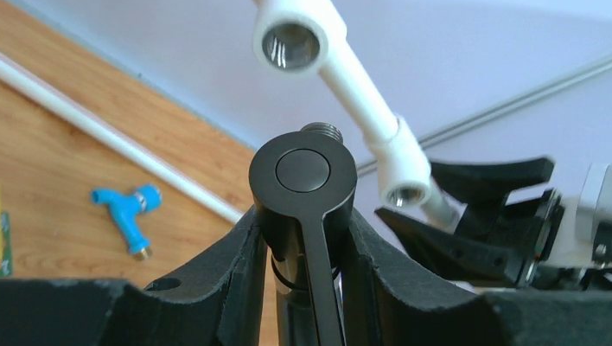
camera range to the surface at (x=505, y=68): 829 mm.
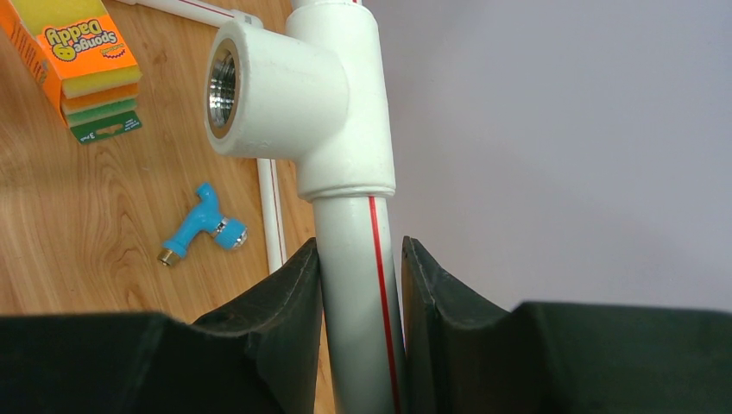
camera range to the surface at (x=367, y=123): 117 mm.
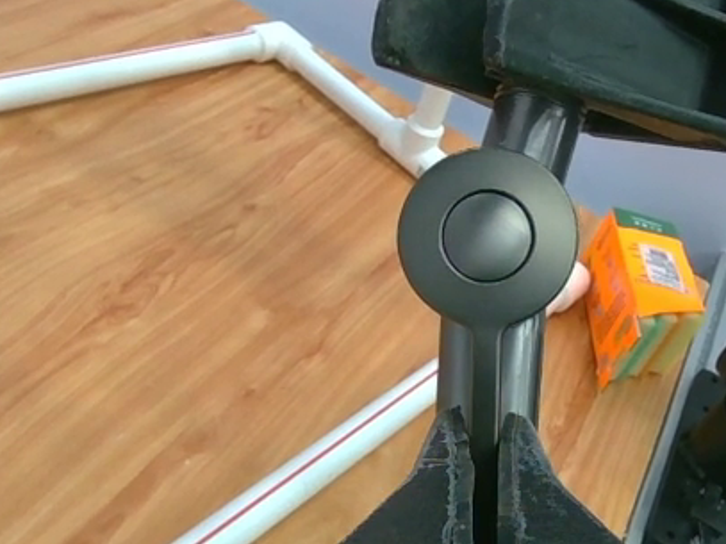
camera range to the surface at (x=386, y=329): 582 mm.
